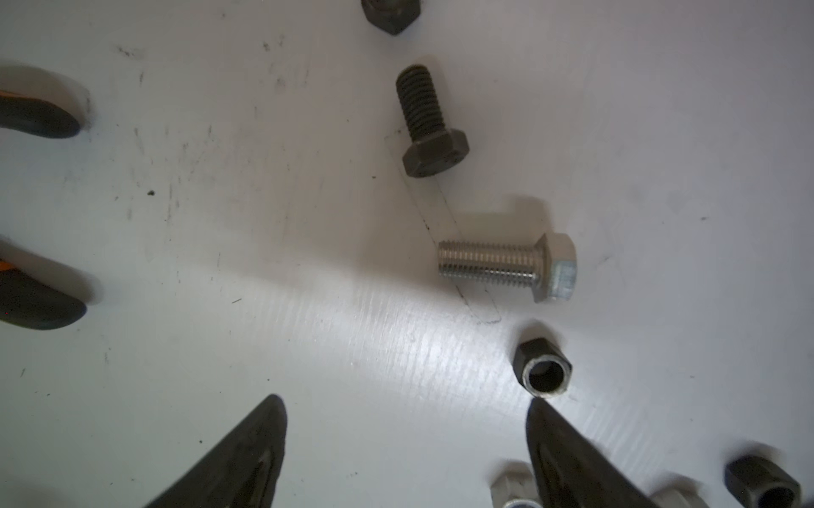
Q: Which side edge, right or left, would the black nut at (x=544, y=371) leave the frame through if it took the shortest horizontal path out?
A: right
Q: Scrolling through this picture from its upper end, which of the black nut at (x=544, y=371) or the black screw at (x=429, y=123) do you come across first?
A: the black screw
